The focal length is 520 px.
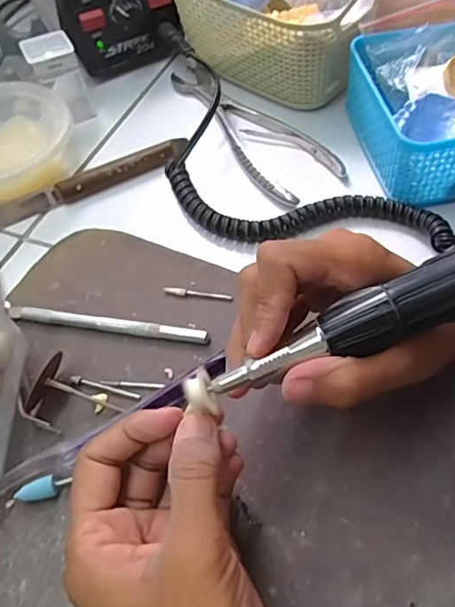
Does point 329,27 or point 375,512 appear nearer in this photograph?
point 375,512

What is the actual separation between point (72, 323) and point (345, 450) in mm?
178

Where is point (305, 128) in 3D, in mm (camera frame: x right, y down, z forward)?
(64, -142, 403)

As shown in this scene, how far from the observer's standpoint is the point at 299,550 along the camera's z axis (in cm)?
25.5

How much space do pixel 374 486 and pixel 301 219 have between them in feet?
0.577

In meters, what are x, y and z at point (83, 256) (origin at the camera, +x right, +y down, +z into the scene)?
(-0.094, -0.034, 0.366)

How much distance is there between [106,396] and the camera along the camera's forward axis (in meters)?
0.307

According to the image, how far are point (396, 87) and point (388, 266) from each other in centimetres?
21.9

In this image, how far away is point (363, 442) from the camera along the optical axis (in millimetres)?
275

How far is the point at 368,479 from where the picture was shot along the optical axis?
10.49 inches

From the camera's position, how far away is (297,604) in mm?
244

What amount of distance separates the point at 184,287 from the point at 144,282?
27 mm

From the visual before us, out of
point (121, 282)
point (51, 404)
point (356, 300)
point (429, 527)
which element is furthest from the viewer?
point (121, 282)

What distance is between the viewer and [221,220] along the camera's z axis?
14.11 inches

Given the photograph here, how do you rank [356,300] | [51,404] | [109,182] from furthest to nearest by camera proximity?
[109,182]
[51,404]
[356,300]

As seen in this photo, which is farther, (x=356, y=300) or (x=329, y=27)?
(x=329, y=27)

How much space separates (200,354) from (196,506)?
0.120 m

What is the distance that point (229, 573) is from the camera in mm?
195

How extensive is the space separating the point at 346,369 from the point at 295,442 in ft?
0.266

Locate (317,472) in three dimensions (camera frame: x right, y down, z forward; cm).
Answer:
(4.8, 8.6, 27.1)

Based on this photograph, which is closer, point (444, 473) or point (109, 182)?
point (444, 473)

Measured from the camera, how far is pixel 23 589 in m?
0.263

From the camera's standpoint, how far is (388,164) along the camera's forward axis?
1.135ft
